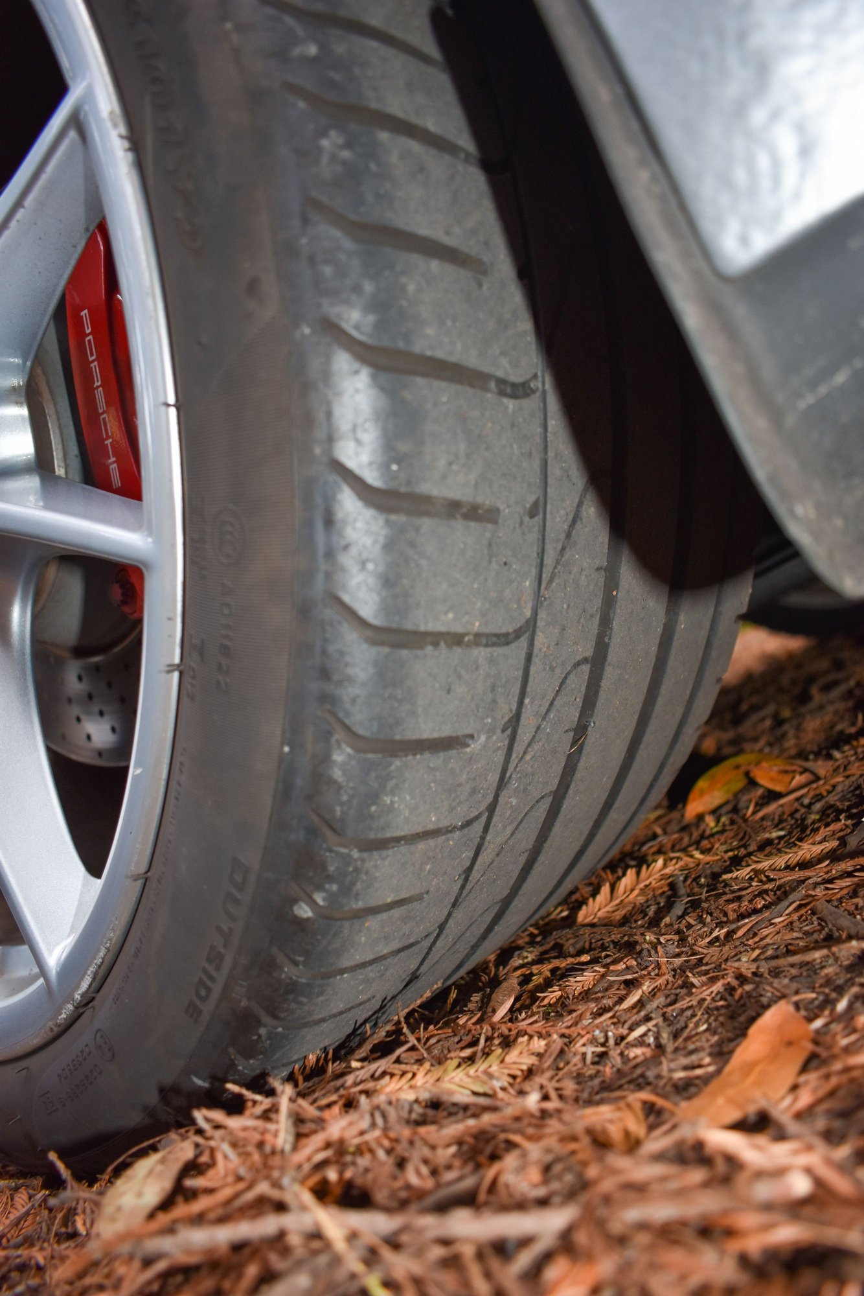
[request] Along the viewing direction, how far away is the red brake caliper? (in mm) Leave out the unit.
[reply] 547
